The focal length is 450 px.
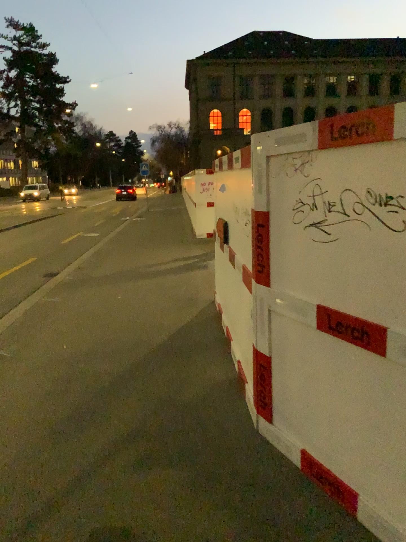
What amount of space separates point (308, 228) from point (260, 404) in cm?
137

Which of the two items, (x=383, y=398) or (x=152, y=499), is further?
(x=152, y=499)

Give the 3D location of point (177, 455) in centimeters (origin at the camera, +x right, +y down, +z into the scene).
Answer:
(-17, 130, 307)

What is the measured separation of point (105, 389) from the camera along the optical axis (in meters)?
4.05

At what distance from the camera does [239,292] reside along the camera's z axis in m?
4.07

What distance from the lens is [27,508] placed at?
2.61 meters

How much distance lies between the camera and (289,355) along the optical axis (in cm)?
290

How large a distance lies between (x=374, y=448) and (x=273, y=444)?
3.31 ft

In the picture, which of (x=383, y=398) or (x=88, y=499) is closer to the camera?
(x=383, y=398)

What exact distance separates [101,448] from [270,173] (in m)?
2.23

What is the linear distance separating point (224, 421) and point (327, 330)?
140 centimetres

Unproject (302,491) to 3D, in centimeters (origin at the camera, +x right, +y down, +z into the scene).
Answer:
(60, 135, 269)

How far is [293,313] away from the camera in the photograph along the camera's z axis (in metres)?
2.79

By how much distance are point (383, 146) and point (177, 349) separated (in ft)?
11.5

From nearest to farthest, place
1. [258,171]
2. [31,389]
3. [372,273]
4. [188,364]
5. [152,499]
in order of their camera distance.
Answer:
1. [372,273]
2. [152,499]
3. [258,171]
4. [31,389]
5. [188,364]

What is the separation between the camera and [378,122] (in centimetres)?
201

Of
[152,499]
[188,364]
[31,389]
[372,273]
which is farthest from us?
[188,364]

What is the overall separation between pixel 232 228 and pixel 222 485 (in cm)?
211

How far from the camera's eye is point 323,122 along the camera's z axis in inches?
92.3

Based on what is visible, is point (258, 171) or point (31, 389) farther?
point (31, 389)

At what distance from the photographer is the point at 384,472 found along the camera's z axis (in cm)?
223

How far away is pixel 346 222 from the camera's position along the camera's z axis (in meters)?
2.28

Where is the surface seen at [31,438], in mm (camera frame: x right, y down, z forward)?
(-1267, 1286, 3338)
